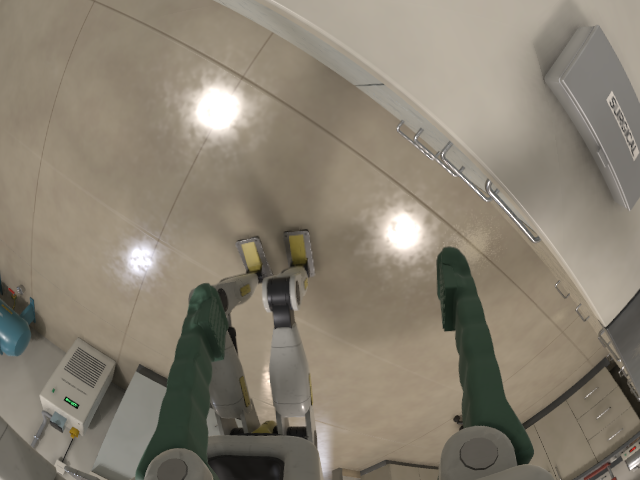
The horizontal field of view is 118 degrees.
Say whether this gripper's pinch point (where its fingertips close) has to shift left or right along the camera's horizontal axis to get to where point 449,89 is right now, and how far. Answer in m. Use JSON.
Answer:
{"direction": "right", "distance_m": 0.102}

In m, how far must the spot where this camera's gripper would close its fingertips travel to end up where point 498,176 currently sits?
0.201

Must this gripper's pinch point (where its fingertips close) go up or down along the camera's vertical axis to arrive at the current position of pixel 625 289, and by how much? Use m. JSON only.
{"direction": "down", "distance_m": 0.053}

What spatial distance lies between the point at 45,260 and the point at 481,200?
7.749 feet

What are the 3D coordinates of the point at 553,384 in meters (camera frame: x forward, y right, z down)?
(1.958, 2.044, 1.265)

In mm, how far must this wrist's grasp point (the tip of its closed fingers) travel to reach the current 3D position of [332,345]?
1502

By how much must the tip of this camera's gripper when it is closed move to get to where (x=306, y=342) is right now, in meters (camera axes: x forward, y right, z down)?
(1.392, -0.075, 0.510)

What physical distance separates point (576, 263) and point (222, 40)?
3.830 feet

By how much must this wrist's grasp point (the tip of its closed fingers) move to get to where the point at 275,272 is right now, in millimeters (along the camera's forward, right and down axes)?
(1182, -201, 115)

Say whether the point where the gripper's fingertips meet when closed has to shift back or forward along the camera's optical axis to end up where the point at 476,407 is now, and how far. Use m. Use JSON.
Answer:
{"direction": "back", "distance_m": 0.105}

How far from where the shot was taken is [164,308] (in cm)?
147.1

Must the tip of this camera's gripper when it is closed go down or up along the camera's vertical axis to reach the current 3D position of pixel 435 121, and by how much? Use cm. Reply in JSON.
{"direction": "up", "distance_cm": 12.9}

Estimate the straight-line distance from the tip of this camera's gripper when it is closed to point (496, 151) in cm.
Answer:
20.2

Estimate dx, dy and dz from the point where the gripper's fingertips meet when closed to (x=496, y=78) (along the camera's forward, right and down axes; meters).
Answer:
(0.036, 0.147, -0.168)

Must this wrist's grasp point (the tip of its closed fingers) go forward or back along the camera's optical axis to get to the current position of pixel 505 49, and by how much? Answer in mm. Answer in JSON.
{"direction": "forward", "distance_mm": 23}

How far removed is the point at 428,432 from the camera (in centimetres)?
214.2

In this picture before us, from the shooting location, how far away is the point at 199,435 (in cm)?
8.7

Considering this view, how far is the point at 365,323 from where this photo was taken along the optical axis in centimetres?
150.3

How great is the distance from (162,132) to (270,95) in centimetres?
45.3

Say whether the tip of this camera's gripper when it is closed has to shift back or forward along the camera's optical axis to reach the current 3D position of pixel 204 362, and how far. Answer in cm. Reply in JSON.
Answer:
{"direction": "back", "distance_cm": 5.0}
